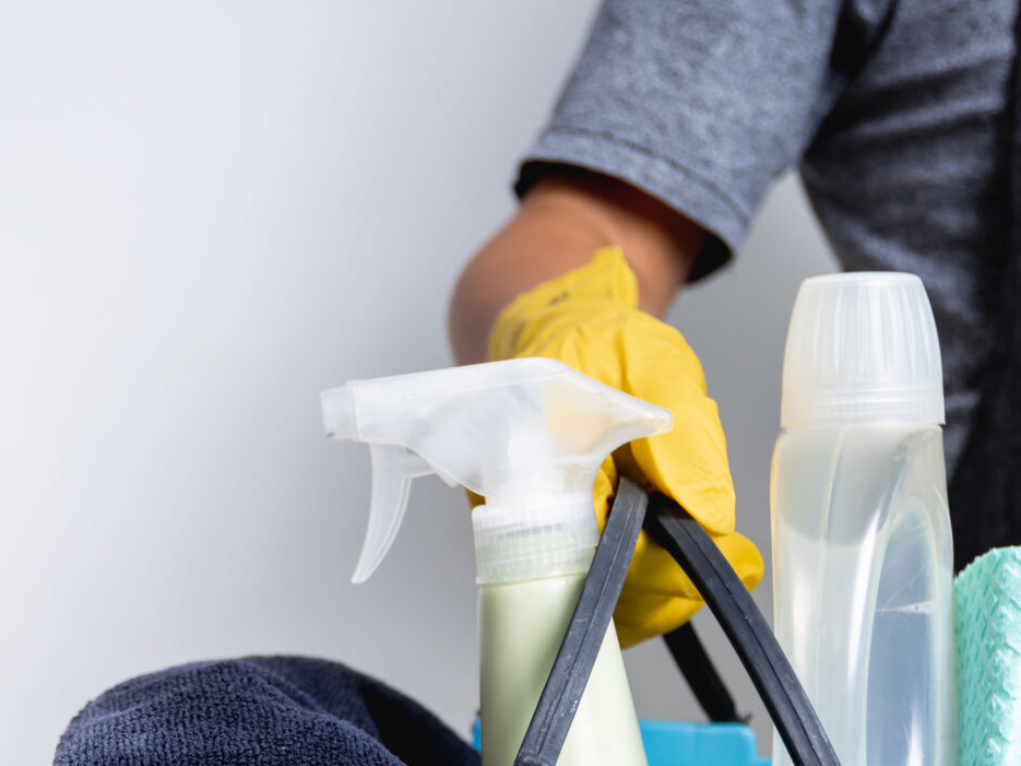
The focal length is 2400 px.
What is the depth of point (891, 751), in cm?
80.8
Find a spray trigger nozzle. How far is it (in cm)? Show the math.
Location: (493, 454)
Opposite edges: (324, 431), (668, 428)
Apparent size = √((668 − 324)² + (431 − 428)²) = 344 px
Physical size ≈ 10.9 cm
Depth = focal length × physical size ÷ apparent size = 2400 × 10.9 ÷ 344 = 76.0 cm
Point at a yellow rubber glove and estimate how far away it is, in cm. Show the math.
Location: (663, 462)
Opposite edges: (576, 269), (699, 608)
Apparent size = √((699 − 576)² + (608 − 269)²) = 361 px
Physical size ≈ 12.1 cm
Depth = focal length × physical size ÷ apparent size = 2400 × 12.1 ÷ 361 = 80.4 cm
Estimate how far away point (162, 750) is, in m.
0.704
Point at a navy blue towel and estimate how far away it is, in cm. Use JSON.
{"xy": [251, 764], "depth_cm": 70.0}
